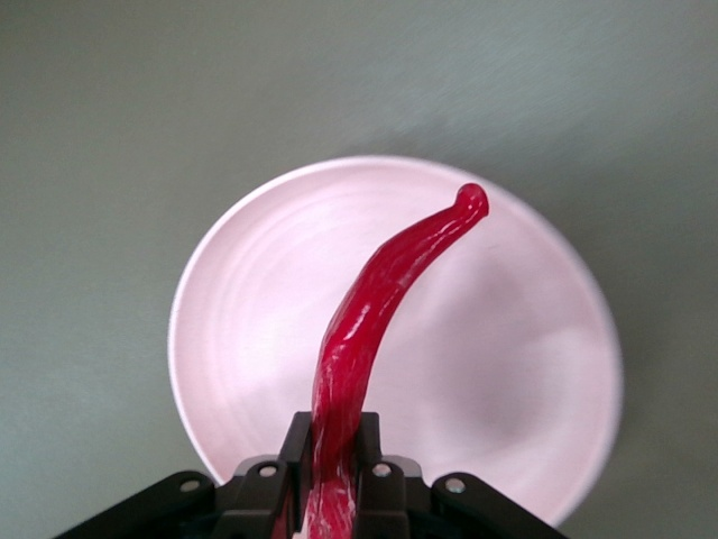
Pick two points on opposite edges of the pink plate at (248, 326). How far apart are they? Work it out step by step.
Actual size ≈ 19.3 cm
Opposite edges: (174, 301), (620, 360)
Apparent size = sqrt((620 - 174)^2 + (360 - 301)^2) = 450 px
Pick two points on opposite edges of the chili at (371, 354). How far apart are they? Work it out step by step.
Actual size ≈ 10.4 cm
Opposite edges: (305, 512), (431, 216)
Apparent size = sqrt((431 - 305)^2 + (512 - 216)^2) = 322 px
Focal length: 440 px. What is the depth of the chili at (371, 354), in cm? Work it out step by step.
Distance from the camera = focal length * actual size / apparent size = 440 * 10.4 / 322 = 14.2 cm
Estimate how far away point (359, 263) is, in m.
0.194
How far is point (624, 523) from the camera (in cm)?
20.3
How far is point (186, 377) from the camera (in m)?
0.216
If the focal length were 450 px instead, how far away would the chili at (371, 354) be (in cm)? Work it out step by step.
Distance from the camera = focal length * actual size / apparent size = 450 * 10.4 / 322 = 14.5 cm
